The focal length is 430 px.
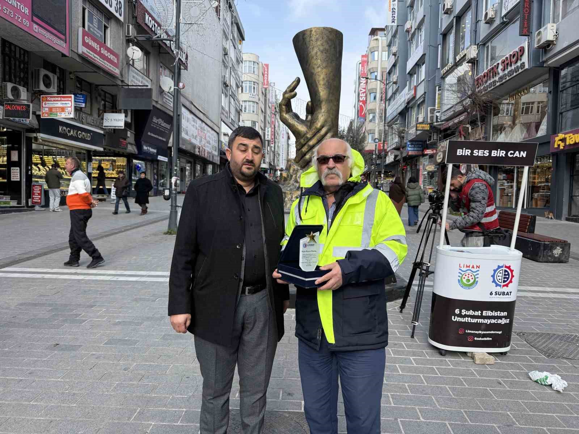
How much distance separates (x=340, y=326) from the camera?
7.32 feet

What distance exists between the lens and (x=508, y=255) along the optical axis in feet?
13.1

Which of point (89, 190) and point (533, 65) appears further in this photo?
point (533, 65)

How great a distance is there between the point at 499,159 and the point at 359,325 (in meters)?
2.64

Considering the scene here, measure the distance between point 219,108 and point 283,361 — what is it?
150 feet

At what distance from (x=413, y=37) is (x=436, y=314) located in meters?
45.2

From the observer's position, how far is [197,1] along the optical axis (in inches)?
1362

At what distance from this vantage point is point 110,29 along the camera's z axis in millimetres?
21203

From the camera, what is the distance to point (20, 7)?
13602 millimetres

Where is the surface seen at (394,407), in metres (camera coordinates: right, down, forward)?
(0.76, 1.38, 3.15)

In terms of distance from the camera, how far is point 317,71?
7.81 m

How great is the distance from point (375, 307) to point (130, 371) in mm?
2355

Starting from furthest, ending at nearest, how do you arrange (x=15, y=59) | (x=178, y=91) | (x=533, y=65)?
1. (x=533, y=65)
2. (x=15, y=59)
3. (x=178, y=91)

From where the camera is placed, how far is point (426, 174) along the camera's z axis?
38625mm

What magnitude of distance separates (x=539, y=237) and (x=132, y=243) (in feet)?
31.7

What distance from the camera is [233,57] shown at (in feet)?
181

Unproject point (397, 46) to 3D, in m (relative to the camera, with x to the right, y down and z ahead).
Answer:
(12.56, -19.83, 50.50)

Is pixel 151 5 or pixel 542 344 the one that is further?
pixel 151 5

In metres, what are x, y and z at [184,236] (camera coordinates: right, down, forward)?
(-0.57, 0.10, 2.35)

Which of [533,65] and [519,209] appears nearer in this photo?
[519,209]

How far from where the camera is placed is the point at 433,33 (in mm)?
35906

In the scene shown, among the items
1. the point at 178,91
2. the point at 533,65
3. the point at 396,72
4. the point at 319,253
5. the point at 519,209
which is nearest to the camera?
the point at 319,253

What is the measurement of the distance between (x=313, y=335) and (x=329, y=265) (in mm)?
438
